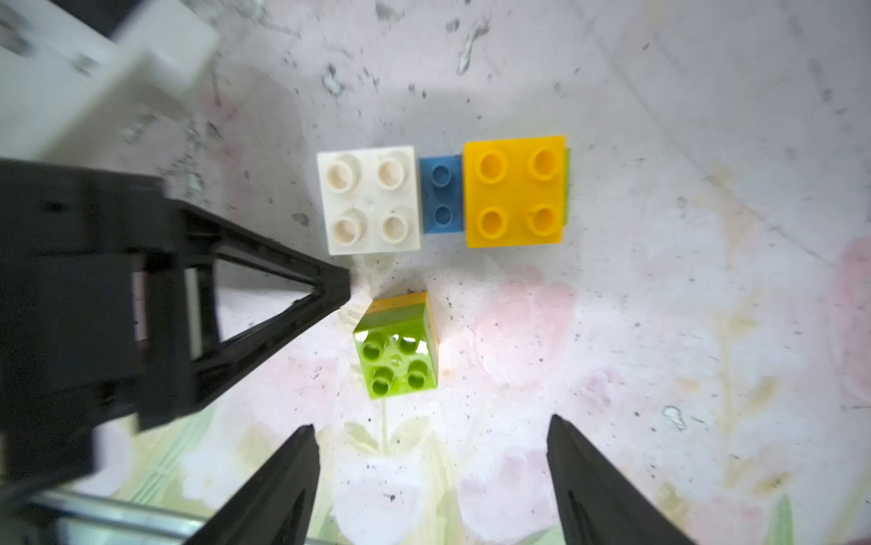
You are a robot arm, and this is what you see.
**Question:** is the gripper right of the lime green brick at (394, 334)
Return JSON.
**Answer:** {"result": true}

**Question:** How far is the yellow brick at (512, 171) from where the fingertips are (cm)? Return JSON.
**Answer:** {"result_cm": 8.3}

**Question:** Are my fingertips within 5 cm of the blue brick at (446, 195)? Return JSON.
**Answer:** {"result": false}

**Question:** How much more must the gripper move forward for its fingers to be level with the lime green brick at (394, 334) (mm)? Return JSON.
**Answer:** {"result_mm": 43}

